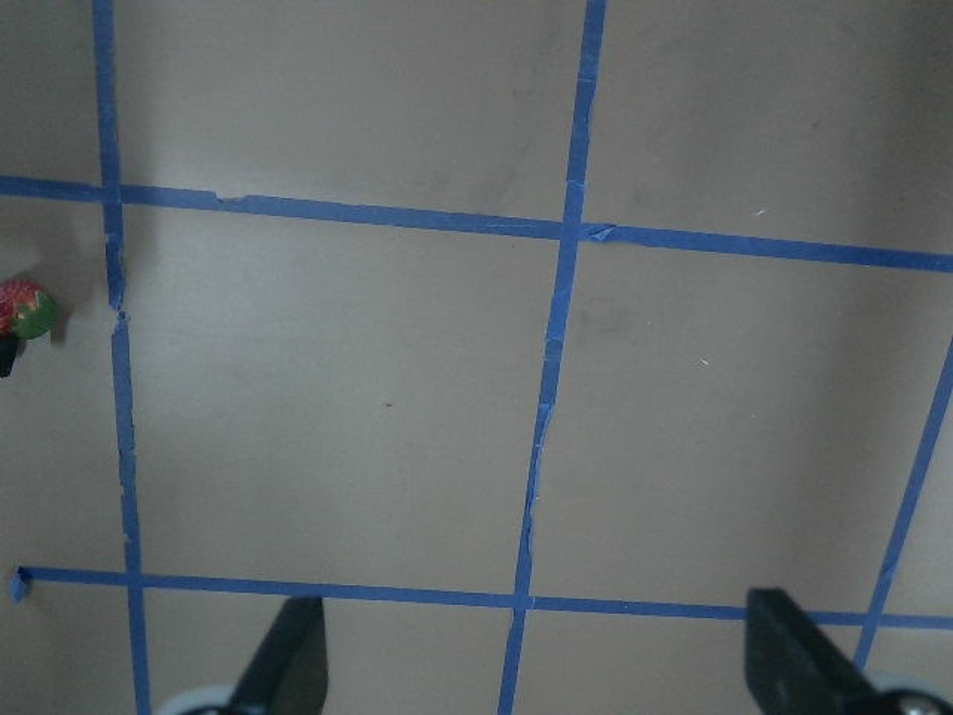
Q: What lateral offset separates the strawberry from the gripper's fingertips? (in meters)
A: 0.245 metres left.
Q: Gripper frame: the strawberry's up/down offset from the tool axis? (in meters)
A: 0.064 metres up.
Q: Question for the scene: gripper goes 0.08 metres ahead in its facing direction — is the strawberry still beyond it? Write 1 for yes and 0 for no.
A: 1
